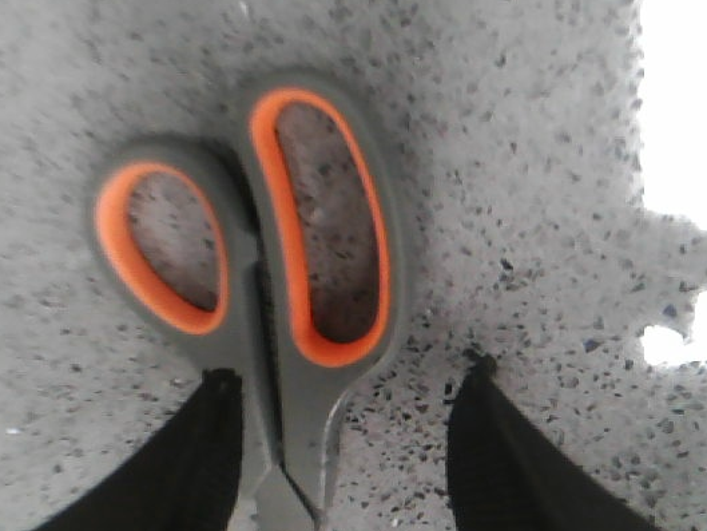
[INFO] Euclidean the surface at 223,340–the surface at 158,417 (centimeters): 3.6
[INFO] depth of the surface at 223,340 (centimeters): 15.6
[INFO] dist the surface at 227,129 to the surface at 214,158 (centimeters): 0.8
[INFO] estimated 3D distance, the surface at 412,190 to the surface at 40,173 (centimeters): 9.5
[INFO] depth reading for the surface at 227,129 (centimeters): 15.3
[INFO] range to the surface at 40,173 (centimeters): 16.6
